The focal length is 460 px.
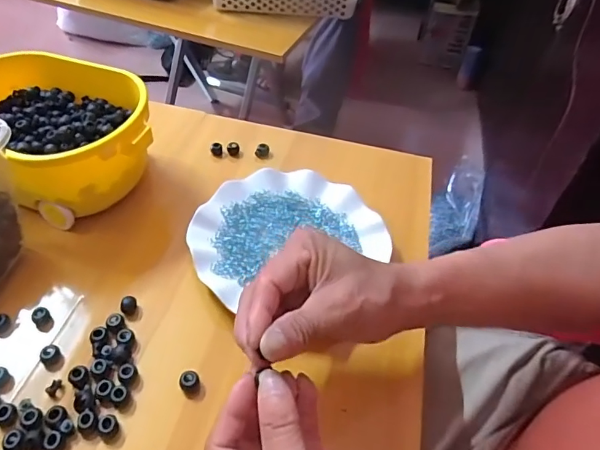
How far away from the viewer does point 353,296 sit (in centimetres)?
30.7

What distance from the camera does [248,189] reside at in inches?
19.51

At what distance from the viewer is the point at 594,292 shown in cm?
39.0

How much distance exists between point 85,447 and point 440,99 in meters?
1.583

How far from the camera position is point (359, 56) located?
1522 millimetres

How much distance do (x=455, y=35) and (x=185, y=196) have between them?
4.764 ft

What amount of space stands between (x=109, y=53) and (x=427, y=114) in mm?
1265

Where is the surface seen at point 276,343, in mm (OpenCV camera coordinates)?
(-16, 70, 291)

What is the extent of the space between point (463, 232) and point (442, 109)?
706 millimetres

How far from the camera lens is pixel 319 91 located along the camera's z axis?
145.6 centimetres

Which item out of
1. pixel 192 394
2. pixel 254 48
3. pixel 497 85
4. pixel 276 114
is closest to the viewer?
pixel 192 394

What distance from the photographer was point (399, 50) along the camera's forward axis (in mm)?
1623

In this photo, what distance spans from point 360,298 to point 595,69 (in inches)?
53.70

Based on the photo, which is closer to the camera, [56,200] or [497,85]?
[56,200]

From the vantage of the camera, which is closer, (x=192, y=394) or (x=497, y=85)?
(x=192, y=394)

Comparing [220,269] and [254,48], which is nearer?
[220,269]

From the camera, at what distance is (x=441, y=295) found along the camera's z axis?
13.56 inches

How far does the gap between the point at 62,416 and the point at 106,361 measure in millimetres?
47

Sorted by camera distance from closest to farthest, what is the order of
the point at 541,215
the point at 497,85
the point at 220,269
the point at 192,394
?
1. the point at 192,394
2. the point at 220,269
3. the point at 541,215
4. the point at 497,85

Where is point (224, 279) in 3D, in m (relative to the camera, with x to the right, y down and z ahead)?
(-0.070, 0.047, 0.421)

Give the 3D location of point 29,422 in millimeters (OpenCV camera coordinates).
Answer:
(-199, 143, 335)

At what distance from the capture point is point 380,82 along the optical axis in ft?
5.171

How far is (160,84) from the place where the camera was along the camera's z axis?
1534mm
